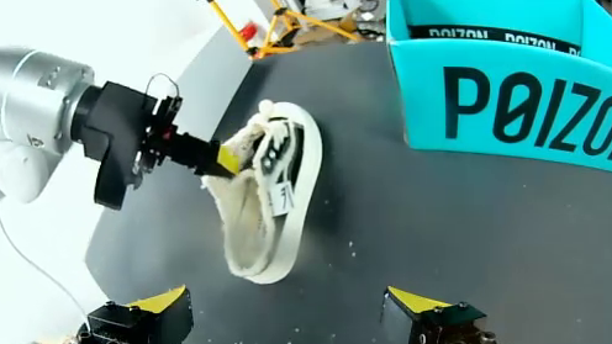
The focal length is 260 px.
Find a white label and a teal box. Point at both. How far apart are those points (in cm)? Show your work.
White label: pixel (280, 191), depth ≈ 29.6 cm
Teal box: pixel (473, 72), depth ≈ 16.7 cm
Gap in the image plane ≈ 20.1 cm
Depth gap = 29.6 - 16.7 = 12.9 cm
Distance = √(gap in the image plane² + depth gap²) = √(20.1² + 12.9²) = 23.9 cm
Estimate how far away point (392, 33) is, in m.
0.193
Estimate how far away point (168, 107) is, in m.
0.209
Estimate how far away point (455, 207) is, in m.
0.244
